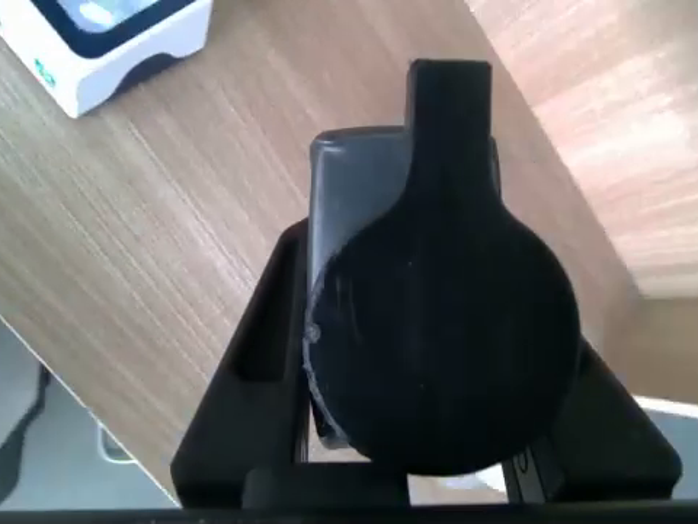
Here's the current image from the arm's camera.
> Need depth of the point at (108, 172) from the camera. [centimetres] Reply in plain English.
Seen from the camera, the point at (108, 172) lies at a depth of 31.3 centimetres.
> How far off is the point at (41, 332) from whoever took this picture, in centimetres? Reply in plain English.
The distance from the camera to the point at (41, 332) is 28.7 centimetres.
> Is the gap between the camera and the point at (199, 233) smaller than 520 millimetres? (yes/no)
Yes
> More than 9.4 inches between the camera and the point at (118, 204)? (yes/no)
Yes
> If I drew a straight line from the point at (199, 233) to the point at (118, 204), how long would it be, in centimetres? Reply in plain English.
distance from the point at (199, 233) to the point at (118, 204) is roughly 5.5 centimetres
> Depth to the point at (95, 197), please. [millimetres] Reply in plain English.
The distance between the lens and the point at (95, 197) is 308 millimetres.
